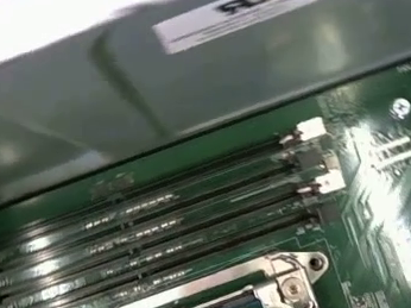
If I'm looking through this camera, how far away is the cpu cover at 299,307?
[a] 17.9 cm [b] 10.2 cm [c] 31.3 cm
a
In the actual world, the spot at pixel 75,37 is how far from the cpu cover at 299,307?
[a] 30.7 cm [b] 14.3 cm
b
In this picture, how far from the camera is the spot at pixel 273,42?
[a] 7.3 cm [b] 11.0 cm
b
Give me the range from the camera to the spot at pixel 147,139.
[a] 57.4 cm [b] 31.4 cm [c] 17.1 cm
c
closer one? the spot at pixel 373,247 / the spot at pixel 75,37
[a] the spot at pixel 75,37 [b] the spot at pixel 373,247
a
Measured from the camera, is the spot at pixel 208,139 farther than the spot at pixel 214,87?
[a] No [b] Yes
b
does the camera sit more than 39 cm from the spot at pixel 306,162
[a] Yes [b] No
b
